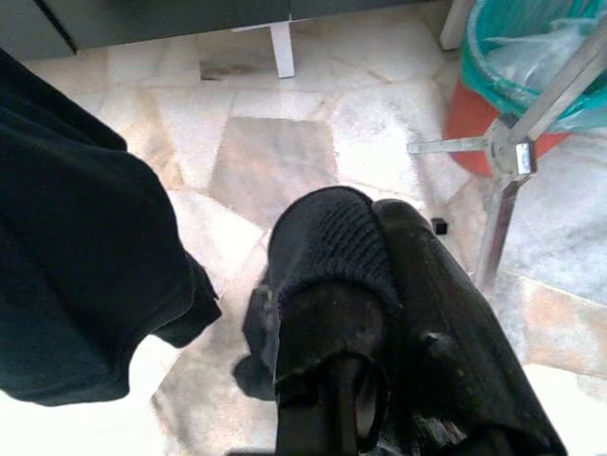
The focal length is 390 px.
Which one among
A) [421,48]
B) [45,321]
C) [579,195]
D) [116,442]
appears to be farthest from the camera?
[421,48]

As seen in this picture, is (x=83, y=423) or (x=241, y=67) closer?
(x=83, y=423)

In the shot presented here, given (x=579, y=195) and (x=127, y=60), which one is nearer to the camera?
(x=579, y=195)

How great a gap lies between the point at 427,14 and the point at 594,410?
845 millimetres

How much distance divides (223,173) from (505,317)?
0.588 m

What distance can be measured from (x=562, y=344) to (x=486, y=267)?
26.9 centimetres

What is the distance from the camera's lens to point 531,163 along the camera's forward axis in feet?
1.323

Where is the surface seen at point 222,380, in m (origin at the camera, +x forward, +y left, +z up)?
(0.646, 0.138, -0.268)

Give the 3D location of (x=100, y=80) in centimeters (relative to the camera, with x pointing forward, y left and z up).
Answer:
(86.8, 46.6, 32.4)

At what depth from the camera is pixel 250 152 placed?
2.588 ft

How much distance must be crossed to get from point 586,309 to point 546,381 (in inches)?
5.77

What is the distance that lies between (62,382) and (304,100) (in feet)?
2.449

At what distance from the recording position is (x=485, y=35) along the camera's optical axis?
60.8 cm

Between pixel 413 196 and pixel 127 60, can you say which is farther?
pixel 127 60

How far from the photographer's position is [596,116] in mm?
473

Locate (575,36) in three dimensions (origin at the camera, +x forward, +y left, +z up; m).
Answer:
(0.557, -0.396, 0.271)

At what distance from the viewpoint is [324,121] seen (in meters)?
0.802

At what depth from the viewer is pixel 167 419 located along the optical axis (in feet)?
2.072

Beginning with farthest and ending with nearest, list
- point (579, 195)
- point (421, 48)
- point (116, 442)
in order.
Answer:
point (421, 48), point (579, 195), point (116, 442)

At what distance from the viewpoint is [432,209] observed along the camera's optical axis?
2.364 ft

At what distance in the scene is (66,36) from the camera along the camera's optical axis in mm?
639

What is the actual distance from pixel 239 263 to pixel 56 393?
21.50 inches

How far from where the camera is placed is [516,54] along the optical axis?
22.39 inches
